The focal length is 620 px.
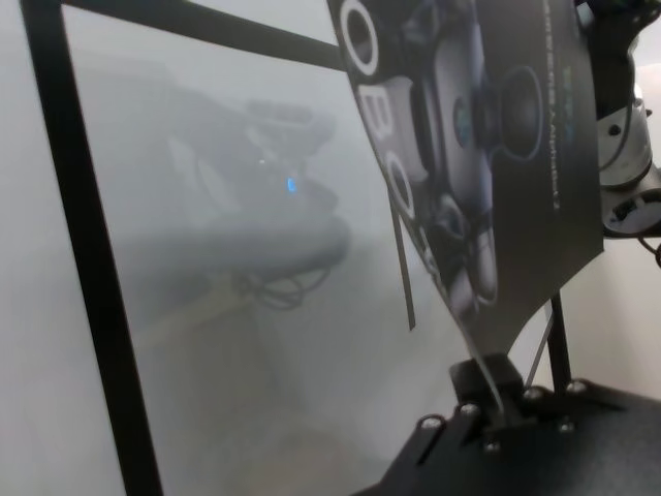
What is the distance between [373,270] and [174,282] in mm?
214

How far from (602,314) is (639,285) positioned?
11.5 cm

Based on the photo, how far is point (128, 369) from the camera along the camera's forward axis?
0.213 metres

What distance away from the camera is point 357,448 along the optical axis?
378 millimetres

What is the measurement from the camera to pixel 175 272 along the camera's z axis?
0.789ft

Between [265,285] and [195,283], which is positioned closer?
[195,283]

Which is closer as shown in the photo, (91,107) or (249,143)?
(91,107)

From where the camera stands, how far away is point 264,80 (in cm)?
31.9

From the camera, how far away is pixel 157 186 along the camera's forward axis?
0.776 ft

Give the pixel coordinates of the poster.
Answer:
(486, 156)

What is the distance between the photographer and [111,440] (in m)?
0.204

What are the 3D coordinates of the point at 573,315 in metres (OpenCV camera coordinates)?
(0.611, 0.145, 1.621)

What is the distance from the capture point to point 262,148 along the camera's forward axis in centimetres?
31.1

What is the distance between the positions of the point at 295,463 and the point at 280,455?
1.6cm

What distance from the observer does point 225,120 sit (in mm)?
283

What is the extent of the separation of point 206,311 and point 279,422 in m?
0.076

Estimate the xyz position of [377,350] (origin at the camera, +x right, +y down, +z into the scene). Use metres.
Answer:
(0.027, 0.063, 0.427)

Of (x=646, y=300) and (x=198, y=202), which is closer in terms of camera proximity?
(x=198, y=202)
